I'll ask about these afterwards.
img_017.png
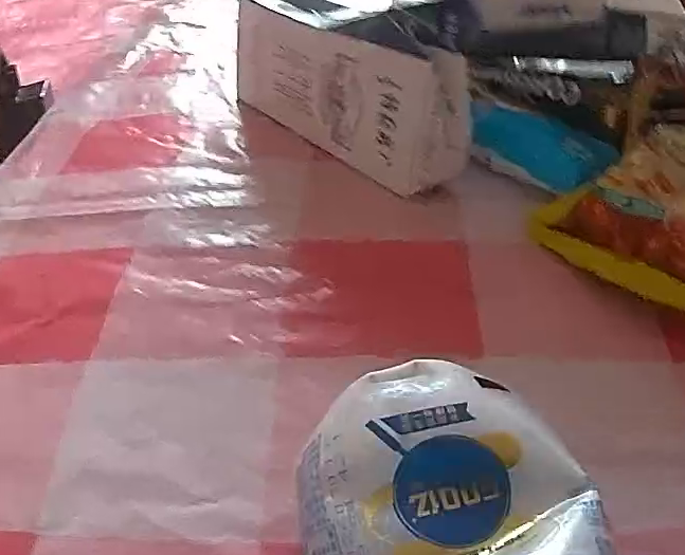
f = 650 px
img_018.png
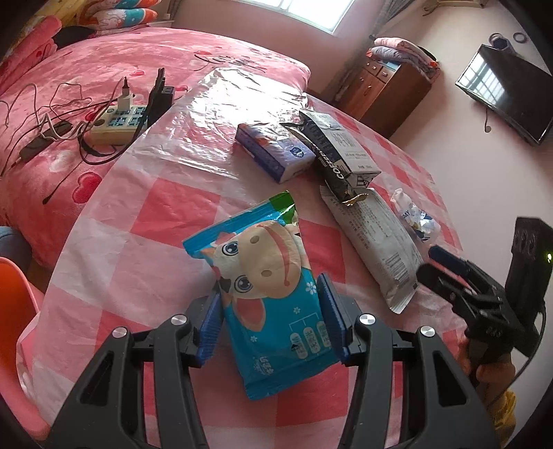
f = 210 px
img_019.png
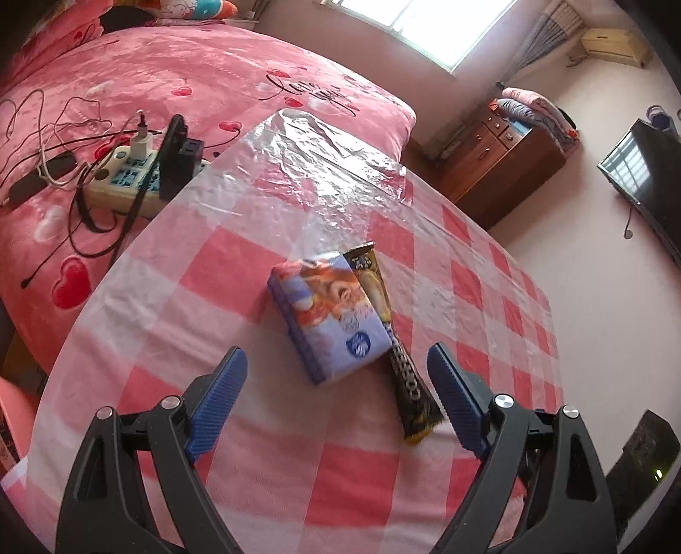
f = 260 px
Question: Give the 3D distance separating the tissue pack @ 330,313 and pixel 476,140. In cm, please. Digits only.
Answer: 208.1

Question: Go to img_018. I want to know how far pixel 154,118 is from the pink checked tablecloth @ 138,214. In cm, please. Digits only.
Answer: 22.3

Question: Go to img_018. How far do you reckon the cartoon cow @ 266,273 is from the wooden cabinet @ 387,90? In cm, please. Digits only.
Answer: 166.9

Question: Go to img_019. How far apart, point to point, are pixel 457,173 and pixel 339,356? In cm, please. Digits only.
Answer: 190.9

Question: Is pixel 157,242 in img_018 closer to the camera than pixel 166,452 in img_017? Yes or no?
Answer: yes

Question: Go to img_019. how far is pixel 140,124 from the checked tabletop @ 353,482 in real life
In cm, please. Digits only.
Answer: 40.7

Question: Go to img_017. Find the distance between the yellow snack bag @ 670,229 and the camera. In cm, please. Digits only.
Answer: 17.7

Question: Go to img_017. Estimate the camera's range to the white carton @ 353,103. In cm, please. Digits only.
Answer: 23.9

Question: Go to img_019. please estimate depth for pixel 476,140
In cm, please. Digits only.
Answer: 157.5

